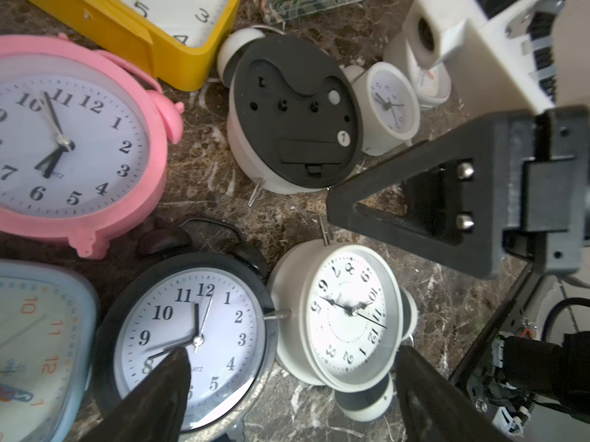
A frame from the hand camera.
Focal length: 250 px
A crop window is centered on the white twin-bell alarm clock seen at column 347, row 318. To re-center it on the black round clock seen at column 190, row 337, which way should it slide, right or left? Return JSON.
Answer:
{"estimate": "left"}
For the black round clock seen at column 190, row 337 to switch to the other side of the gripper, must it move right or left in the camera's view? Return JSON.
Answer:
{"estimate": "right"}
